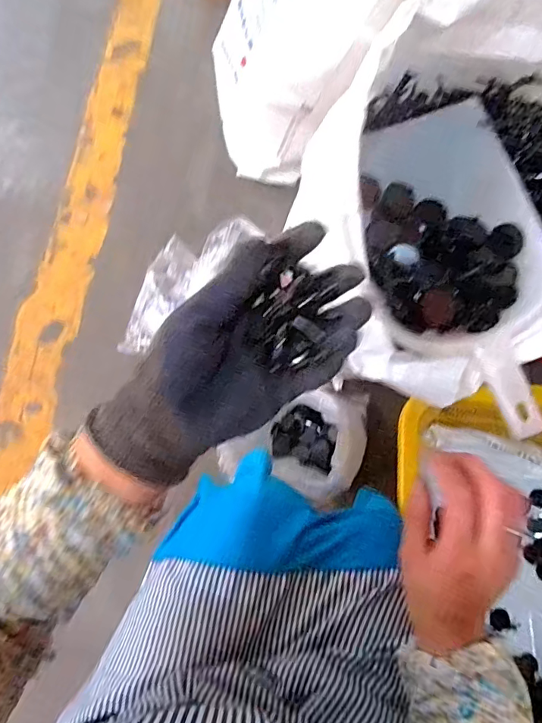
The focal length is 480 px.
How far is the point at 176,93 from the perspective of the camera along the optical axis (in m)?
1.188

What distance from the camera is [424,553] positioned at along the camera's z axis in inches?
13.83

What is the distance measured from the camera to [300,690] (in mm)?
457

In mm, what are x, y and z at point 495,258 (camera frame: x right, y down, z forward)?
(227, -105, 480)

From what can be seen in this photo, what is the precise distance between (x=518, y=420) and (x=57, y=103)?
1315 mm

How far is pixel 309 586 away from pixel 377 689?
0.350ft

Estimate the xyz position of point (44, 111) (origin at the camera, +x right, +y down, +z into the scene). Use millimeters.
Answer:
(-563, -623, 1215)

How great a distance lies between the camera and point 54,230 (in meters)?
1.158

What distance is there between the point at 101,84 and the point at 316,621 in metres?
1.374

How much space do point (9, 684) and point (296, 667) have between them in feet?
0.859

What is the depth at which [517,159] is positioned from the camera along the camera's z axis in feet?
1.594

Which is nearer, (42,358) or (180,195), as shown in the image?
(42,358)

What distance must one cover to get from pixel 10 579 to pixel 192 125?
1.150m

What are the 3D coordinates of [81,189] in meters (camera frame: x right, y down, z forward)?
(-0.464, -0.422, 1.197)

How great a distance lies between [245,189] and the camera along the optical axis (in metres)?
1.233

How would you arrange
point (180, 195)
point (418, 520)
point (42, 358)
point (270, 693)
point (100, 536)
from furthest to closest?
point (180, 195), point (42, 358), point (270, 693), point (418, 520), point (100, 536)

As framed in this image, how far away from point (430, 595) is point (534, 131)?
45.3cm

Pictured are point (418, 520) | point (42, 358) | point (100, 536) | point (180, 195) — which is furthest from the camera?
point (180, 195)

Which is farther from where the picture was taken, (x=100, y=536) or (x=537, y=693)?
(x=537, y=693)

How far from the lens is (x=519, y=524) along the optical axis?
0.349 metres

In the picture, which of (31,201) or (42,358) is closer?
(42,358)

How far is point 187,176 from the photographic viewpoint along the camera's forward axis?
3.893ft

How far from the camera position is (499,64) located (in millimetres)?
494
